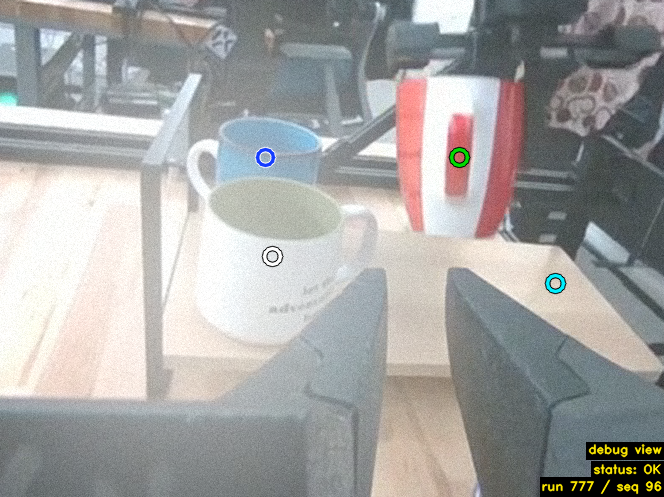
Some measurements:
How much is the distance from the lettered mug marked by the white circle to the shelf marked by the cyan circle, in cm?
32cm

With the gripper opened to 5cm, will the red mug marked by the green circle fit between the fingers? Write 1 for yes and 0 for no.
0

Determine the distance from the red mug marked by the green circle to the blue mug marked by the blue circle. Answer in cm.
16cm

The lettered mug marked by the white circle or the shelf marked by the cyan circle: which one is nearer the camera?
the lettered mug

